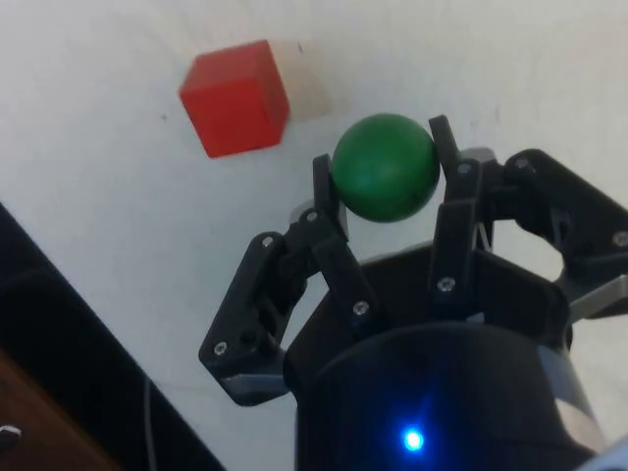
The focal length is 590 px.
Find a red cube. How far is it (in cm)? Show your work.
Location: (235, 99)
Edges: (220, 50), (248, 150)
Size in the image = √((248 - 220)² + (150 - 50)²) = 104 px
Physical size ≈ 6.6 cm
Depth = focal length × physical size / size in the image = 590 × 6.6 / 104 = 37.4 cm
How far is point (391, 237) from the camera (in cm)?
48.0
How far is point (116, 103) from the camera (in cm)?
42.3
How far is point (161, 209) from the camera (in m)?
0.49
